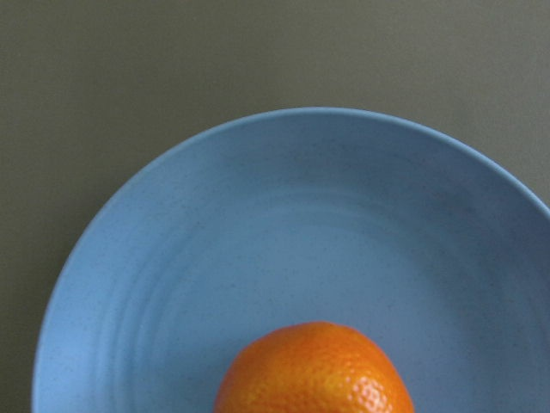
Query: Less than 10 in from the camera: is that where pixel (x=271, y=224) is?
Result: yes
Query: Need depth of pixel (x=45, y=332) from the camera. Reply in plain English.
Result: The camera sees pixel (x=45, y=332) at a depth of 16.2 cm.
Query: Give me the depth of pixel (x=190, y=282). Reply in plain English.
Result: The distance between the lens and pixel (x=190, y=282) is 18.5 cm.
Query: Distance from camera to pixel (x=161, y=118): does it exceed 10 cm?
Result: yes
